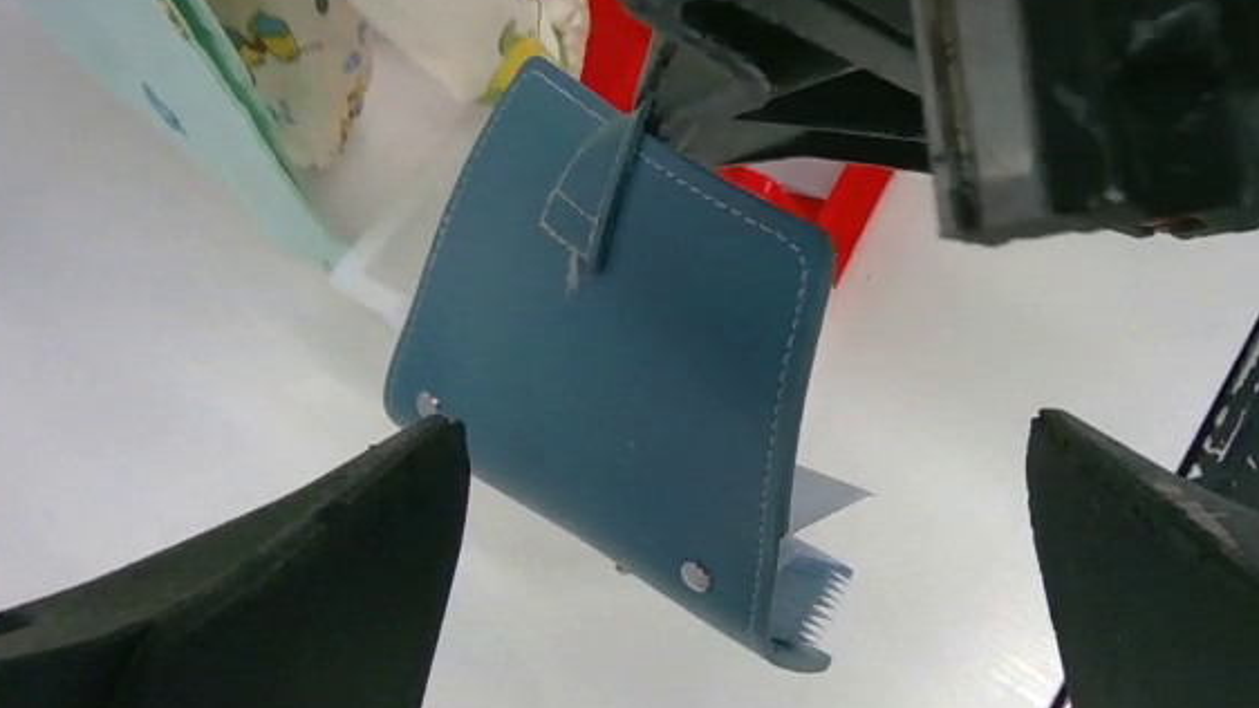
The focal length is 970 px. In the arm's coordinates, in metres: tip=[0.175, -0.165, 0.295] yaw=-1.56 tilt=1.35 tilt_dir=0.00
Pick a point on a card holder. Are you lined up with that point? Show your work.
Card holder: at (619, 361)
Spot straight below the gripper: (743, 430)
Offset right in the picture ≈ -0.021 m
Offset up in the picture ≈ 0.015 m
Picture right, in the arm's axes = (cos(yaw), sin(yaw)) = (cos(-1.56), sin(-1.56)) = (0.011, -1.000)
Picture up, in the arm's axes = (-sin(yaw), cos(yaw)) = (1.000, 0.011)
Move = offset right × picture right + offset up × picture up = -0.021 × (0.011, -1.000) + 0.015 × (1.000, 0.011) = (0.015, 0.021) m
Goal = tip + move = (0.175, -0.165) + (0.015, 0.021) = (0.190, -0.144) m
Length of the move = √(0.015² + 0.021²) = 0.026 m
Lined up (within 0.02 m)? 0.026 ≥ 0.02, so no
